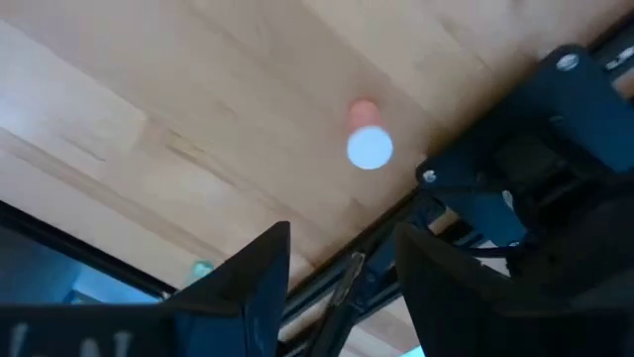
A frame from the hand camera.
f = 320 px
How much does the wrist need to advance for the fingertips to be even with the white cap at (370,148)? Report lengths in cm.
Close to 8.5 cm.
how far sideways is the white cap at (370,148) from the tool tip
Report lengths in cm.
2.1 cm right, roughly.
